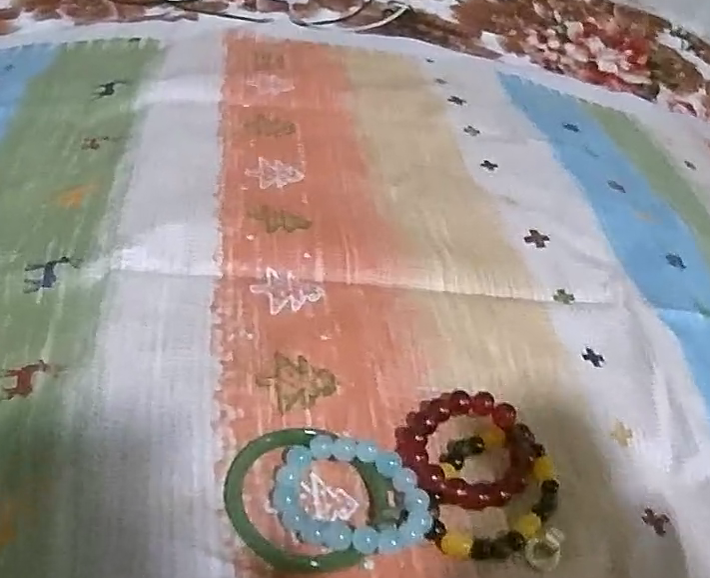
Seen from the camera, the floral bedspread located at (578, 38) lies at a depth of 0.872 meters.
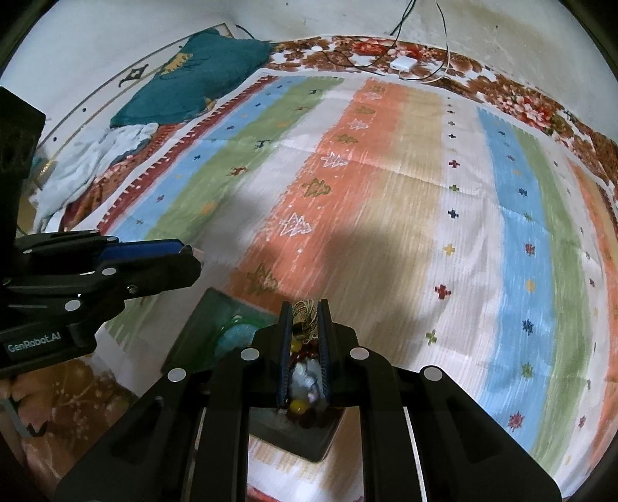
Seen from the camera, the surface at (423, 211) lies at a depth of 0.284 meters.
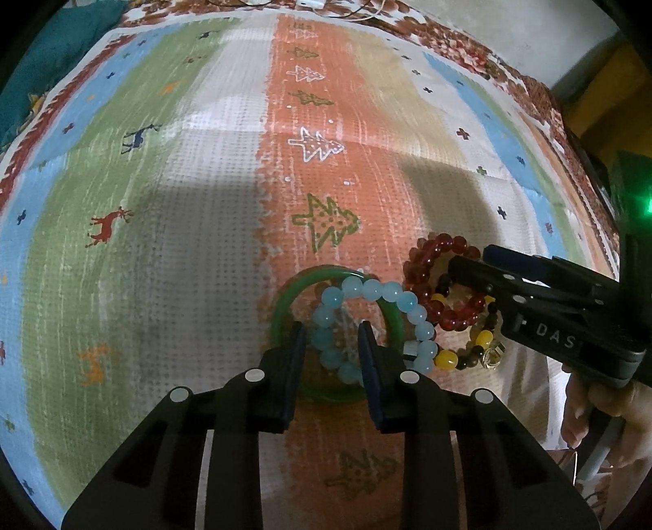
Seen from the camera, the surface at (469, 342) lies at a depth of 0.149 meters.
